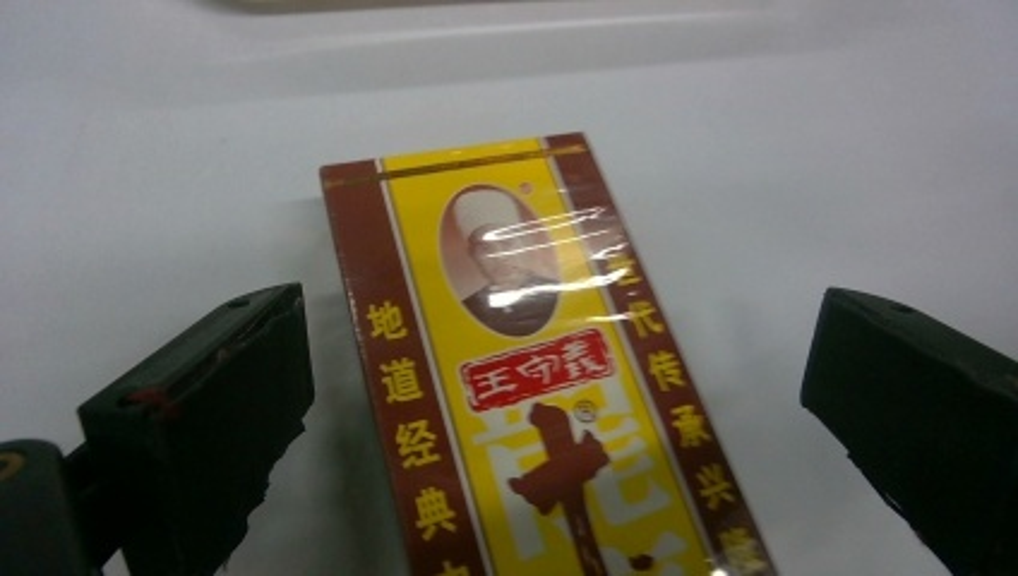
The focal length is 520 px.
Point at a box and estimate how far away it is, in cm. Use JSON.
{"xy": [563, 476], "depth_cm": 8.7}
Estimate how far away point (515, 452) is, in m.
0.087
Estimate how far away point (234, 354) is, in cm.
6.6
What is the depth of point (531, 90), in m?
0.155
